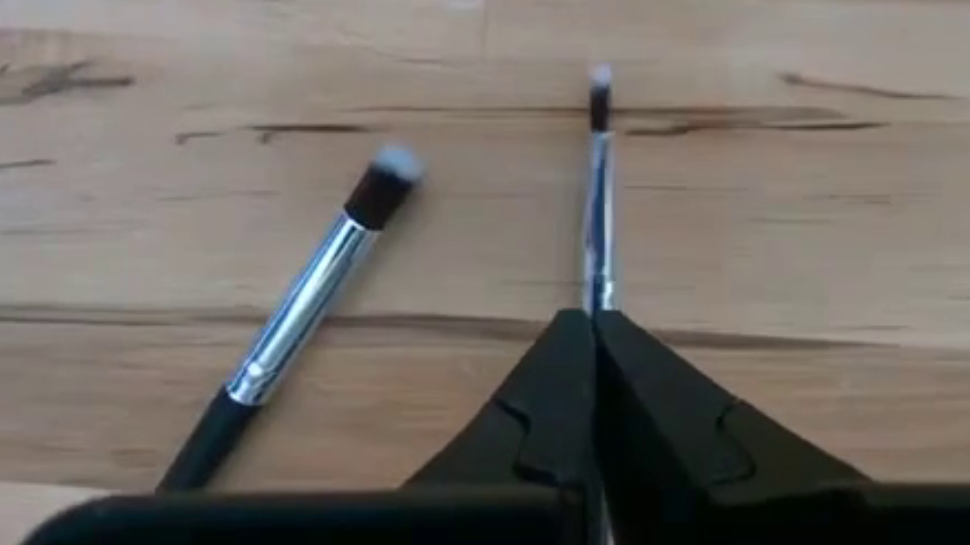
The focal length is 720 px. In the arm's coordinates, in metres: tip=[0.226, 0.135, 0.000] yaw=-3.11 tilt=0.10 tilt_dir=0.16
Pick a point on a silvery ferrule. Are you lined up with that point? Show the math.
Silvery ferrule: at (594, 284)
Going straight down, the gripper lands at: (602, 302)
Offset right in the picture ~ -0.002 m
Offset up in the picture ~ 0.004 m
Picture right, in the arm's axes = (cos(yaw), sin(yaw)) = (cos(-3.11), sin(-3.11)) = (-1.000, -0.032)
Picture up, in the arm's axes = (-sin(yaw), cos(yaw)) = (0.032, -1.000)
Move = offset right * picture right + offset up * picture up = -0.002 * (-1.000, -0.032) + 0.004 * (0.032, -1.000) = (0.002, -0.004) m
Goal = tip + move = (0.226, 0.135) + (0.002, -0.004) = (0.228, 0.131) m
Distance to move = sqrt(0.002**2 + (-0.004)**2) = 0.004 m
Lined up (within 0.02 m)? 0.004 < 0.02, so yes
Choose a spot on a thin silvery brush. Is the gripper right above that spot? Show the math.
Thin silvery brush: at (599, 193)
Going straight down, the gripper lands at: (602, 302)
Offset right in the picture ~ -0.001 m
Offset up in the picture ~ 0.019 m
Picture right, in the arm's axes = (cos(yaw), sin(yaw)) = (cos(-3.11), sin(-3.11)) = (-1.000, -0.032)
Picture up, in the arm's axes = (-sin(yaw), cos(yaw)) = (0.032, -1.000)
Move = offset right * picture right + offset up * picture up = -0.001 * (-1.000, -0.032) + 0.019 * (0.032, -1.000) = (0.002, -0.019) m
Goal = tip + move = (0.226, 0.135) + (0.002, -0.019) = (0.228, 0.116) m
Distance to move = sqrt(0.002**2 + (-0.019)**2) = 0.019 m
Lined up (within 0.02 m)? 0.019 < 0.02, so yes
